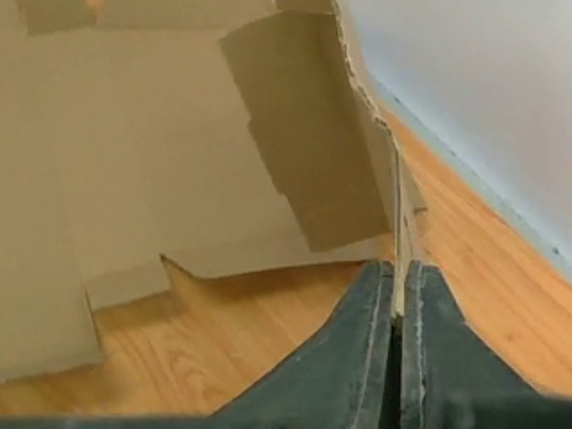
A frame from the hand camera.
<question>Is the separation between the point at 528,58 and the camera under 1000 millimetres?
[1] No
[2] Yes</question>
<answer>[2]</answer>
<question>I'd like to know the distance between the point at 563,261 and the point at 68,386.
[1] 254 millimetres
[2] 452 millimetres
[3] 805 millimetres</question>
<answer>[2]</answer>
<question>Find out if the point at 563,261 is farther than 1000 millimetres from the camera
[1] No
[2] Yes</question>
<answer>[1]</answer>
